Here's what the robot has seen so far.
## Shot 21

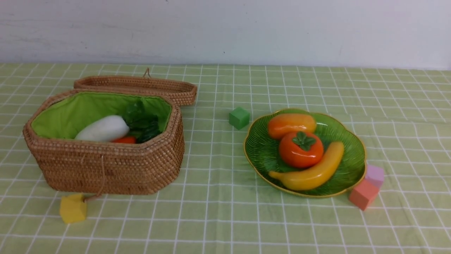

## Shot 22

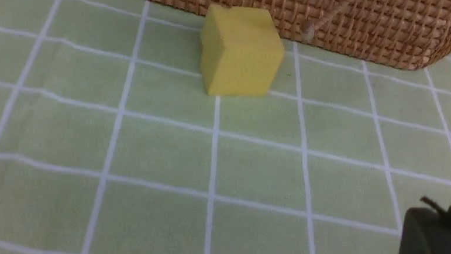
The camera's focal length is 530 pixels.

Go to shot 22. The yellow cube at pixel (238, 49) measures 4.5 cm across.
